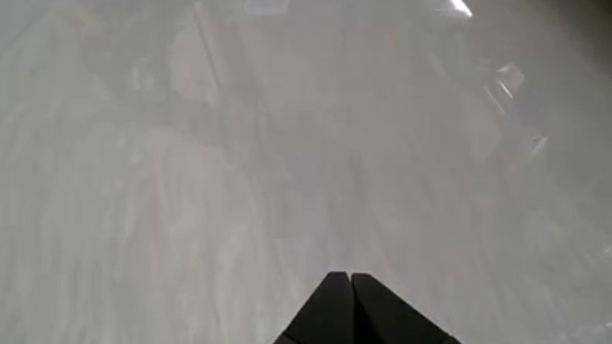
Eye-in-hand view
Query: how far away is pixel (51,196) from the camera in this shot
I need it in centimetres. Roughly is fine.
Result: The camera is 15 centimetres from pixel (51,196).
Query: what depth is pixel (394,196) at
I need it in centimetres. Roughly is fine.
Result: It's about 18 centimetres away.
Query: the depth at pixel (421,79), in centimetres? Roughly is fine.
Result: I'd say 24 centimetres.
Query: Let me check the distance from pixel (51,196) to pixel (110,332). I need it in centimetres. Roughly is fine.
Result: About 5 centimetres.
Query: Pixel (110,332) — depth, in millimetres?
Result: Around 130 millimetres.
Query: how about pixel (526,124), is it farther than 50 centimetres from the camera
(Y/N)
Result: N
